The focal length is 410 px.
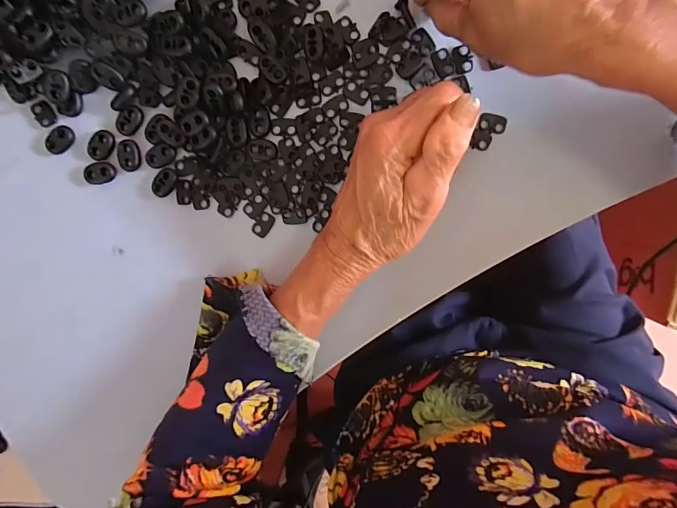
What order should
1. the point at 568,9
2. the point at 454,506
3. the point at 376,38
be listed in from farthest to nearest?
the point at 376,38 > the point at 454,506 > the point at 568,9

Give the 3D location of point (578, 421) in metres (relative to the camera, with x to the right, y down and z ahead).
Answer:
(0.179, 0.125, 0.295)

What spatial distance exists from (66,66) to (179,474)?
0.912 feet

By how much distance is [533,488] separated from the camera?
24.4 centimetres

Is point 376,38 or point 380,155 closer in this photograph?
point 380,155

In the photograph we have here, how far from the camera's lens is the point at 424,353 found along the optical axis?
400 mm

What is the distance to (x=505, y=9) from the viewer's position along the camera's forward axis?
19.2cm

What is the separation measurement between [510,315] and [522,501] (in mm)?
210

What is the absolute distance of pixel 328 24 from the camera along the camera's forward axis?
0.274 m

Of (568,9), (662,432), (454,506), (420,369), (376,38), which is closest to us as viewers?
(568,9)

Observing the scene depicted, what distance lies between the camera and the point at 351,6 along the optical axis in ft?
0.899

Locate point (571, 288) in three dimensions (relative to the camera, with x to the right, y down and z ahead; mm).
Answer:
(231, 34, 392)

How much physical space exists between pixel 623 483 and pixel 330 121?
28.8cm

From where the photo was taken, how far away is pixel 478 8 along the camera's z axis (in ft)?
0.655

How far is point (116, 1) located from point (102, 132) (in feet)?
0.280

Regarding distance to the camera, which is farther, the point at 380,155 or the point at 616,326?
the point at 616,326

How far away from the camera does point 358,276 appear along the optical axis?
0.815 feet

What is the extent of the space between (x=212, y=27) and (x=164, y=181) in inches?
4.26

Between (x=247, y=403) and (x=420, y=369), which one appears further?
(x=420, y=369)

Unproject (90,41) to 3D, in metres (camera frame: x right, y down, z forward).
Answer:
(-0.164, -0.142, 0.279)

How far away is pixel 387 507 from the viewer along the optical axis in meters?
0.252

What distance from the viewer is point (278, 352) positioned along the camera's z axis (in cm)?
25.4

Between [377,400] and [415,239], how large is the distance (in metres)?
0.212
